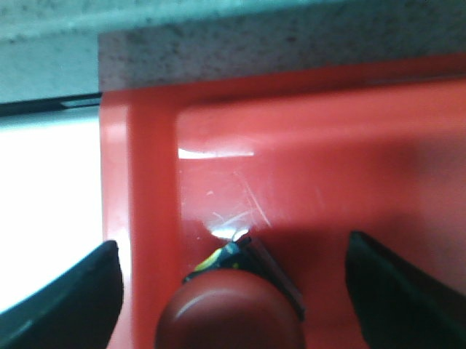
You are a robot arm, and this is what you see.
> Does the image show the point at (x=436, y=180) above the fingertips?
yes
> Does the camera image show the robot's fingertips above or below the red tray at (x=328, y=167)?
below
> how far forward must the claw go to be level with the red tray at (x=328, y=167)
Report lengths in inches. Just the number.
1.9
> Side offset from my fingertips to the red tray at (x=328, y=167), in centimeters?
right: 3.9
